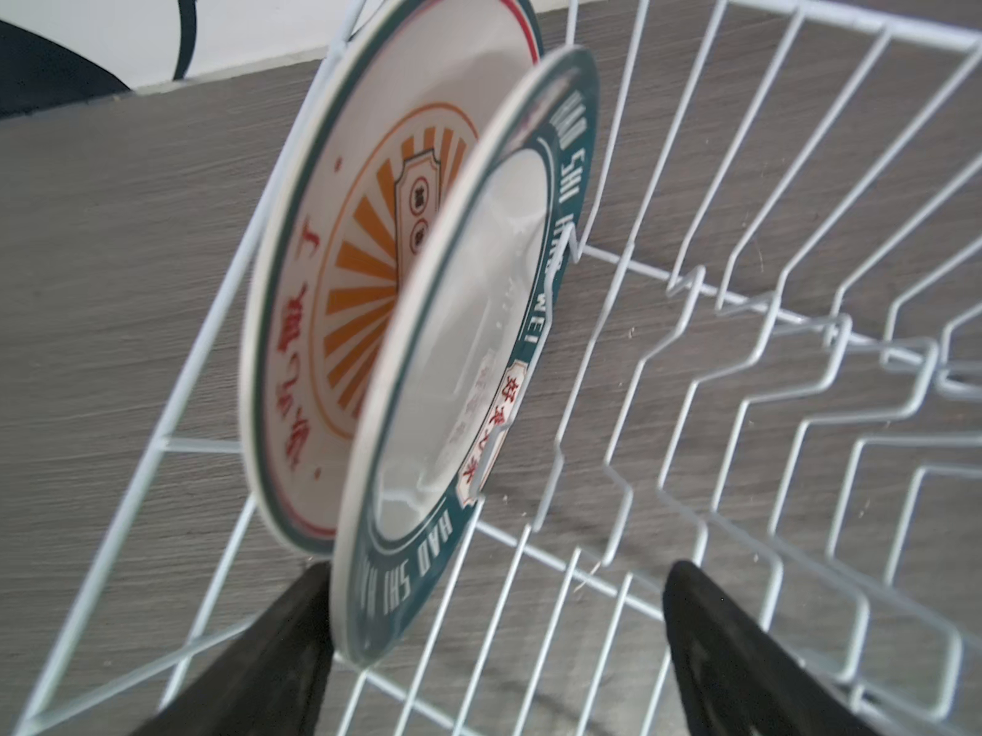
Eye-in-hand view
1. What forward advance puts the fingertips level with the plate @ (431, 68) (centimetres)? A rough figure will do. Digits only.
5
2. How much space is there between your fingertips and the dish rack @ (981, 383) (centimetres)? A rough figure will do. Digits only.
27
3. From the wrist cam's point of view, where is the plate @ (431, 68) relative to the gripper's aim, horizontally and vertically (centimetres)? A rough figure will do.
2 to the left, 10 up
